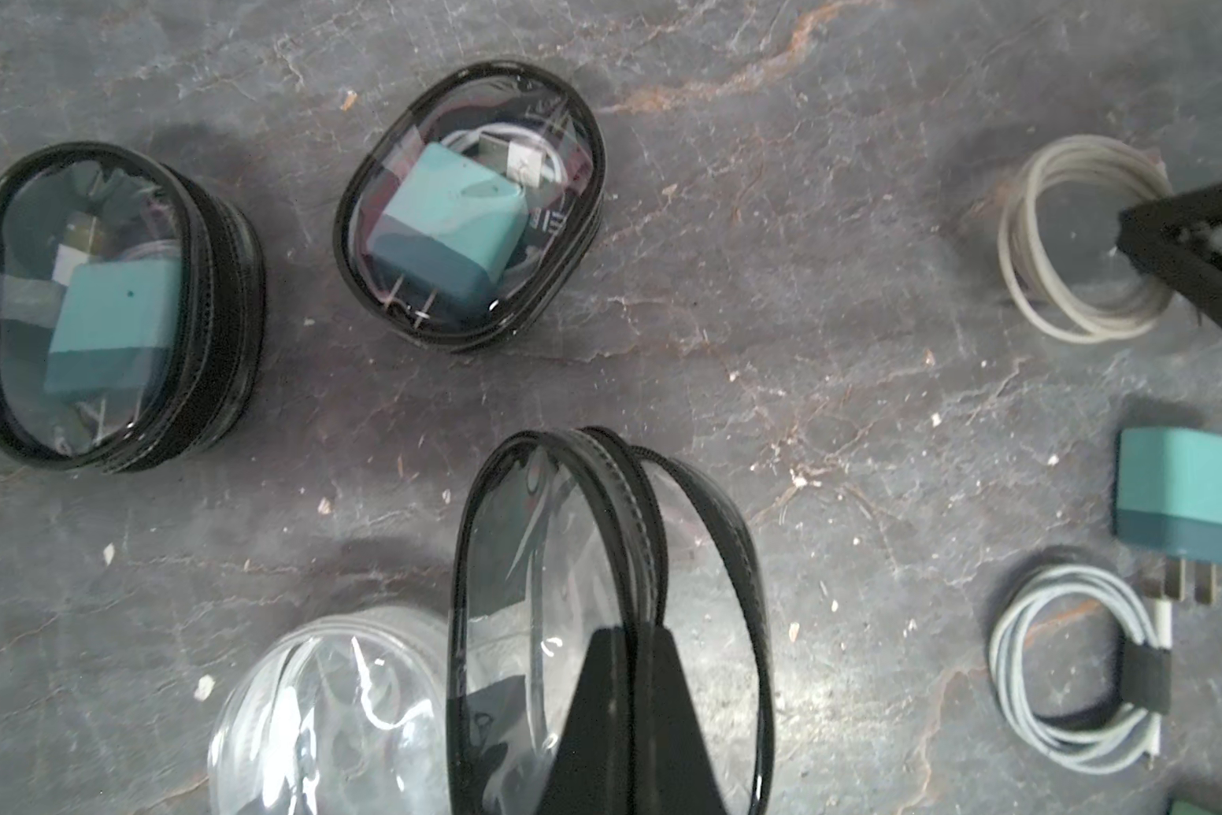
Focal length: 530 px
1. Tapping the packed teal adapter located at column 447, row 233 on its right side as the camera sees it: will that move the packed teal adapter away from the teal plug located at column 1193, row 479?
yes
2. Suppose the packed teal adapter and the teal plug trade spots. Would the packed teal adapter then be the one farther left in the image?
no
3. Using top-left origin pixel coordinates, which of the teal plug or the packed teal adapter has the minimum vertical coordinate?
the packed teal adapter
